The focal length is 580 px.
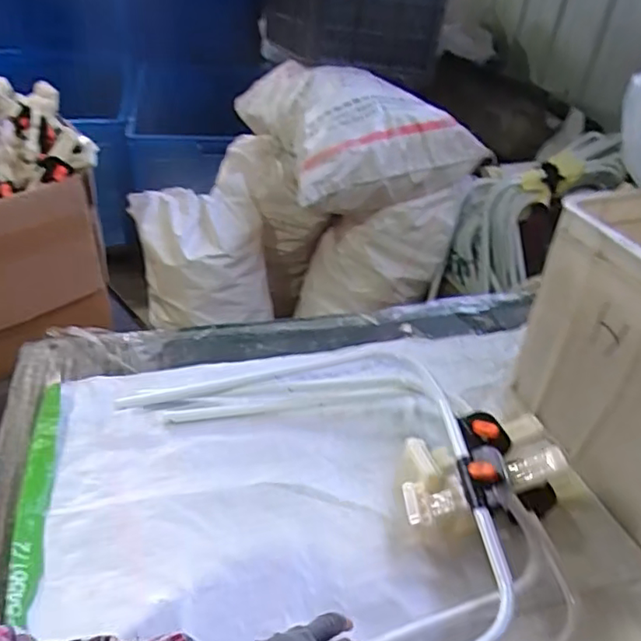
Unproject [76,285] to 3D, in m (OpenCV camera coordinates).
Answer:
(-0.563, -0.082, 1.340)

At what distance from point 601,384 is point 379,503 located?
33.5 centimetres

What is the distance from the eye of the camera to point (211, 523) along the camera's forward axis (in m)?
0.718

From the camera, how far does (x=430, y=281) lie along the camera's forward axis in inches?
65.36

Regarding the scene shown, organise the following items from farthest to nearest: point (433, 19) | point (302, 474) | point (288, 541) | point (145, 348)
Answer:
point (433, 19) → point (145, 348) → point (302, 474) → point (288, 541)

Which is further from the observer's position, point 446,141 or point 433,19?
point 433,19

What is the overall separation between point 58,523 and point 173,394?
0.764 ft

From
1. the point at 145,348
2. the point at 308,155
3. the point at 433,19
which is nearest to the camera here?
the point at 145,348

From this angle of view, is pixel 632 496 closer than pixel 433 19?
Yes

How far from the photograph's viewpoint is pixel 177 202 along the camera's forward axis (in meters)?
1.515

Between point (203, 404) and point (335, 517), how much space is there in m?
0.260

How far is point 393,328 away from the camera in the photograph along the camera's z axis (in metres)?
1.102

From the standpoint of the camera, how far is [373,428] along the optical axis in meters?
0.883

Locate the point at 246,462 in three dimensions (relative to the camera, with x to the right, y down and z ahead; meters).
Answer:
(-0.100, 0.193, 0.789)

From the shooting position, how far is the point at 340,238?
1.679 m

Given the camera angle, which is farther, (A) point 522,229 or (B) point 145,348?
(A) point 522,229

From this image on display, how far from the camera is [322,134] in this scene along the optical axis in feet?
4.905

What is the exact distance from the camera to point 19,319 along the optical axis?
1.294 meters

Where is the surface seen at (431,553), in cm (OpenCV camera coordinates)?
(13.7, 28.8, 71.7)

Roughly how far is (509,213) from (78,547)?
134.3 centimetres

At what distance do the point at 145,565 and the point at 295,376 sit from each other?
0.350m

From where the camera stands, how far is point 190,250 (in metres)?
1.465

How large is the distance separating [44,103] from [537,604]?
4.565 feet
